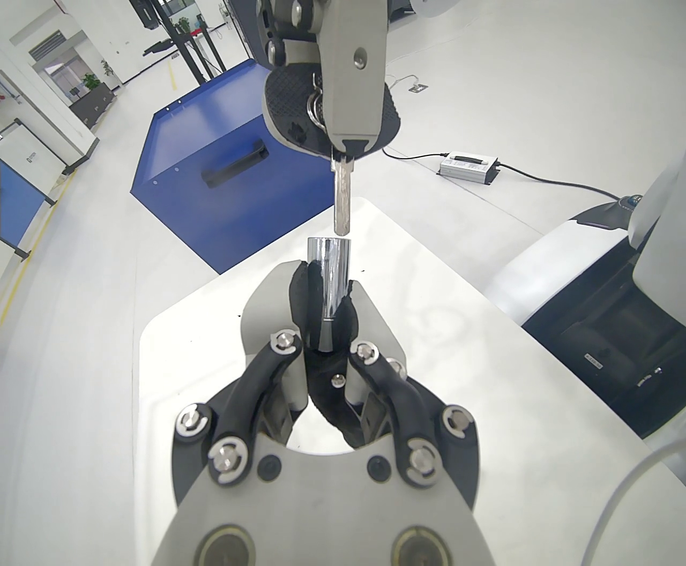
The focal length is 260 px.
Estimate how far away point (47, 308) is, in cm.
202.9
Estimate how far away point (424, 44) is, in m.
2.582
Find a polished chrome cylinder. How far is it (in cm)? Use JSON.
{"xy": [327, 254], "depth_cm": 11.1}
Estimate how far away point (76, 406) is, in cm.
131.2
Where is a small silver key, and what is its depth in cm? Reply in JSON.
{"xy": [341, 165], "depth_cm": 10.6}
